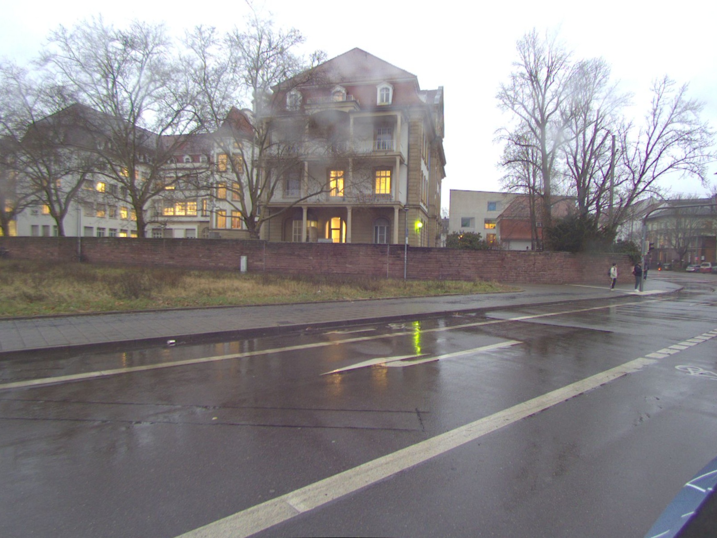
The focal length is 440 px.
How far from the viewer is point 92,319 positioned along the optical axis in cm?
911

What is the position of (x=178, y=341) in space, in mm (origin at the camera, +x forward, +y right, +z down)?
(8186, -3361, 1295)

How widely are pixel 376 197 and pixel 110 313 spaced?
35.4 m

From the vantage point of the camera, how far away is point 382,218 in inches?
1731

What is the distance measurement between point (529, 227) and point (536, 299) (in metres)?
53.5

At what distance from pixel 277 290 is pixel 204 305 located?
11.7 ft

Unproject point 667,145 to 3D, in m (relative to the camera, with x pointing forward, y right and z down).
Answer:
(34.53, 23.47, -9.02)

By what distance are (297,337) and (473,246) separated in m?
23.9

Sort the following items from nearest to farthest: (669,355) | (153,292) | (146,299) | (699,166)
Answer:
(669,355) → (146,299) → (153,292) → (699,166)

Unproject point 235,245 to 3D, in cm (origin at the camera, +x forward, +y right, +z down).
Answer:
(3329, -928, -172)

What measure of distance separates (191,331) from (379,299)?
7.89 metres

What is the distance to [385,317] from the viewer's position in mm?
11973

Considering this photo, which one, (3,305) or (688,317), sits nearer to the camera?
(3,305)

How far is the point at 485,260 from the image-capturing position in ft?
102

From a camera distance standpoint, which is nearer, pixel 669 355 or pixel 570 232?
pixel 669 355

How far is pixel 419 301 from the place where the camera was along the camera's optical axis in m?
15.7

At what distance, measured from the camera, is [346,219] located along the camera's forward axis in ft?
146

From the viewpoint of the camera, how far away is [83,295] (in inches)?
444

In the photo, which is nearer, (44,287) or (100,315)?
(100,315)

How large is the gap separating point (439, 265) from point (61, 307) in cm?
2431

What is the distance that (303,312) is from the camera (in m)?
11.6

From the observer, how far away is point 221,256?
110ft

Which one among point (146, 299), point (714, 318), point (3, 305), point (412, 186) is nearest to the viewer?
point (3, 305)
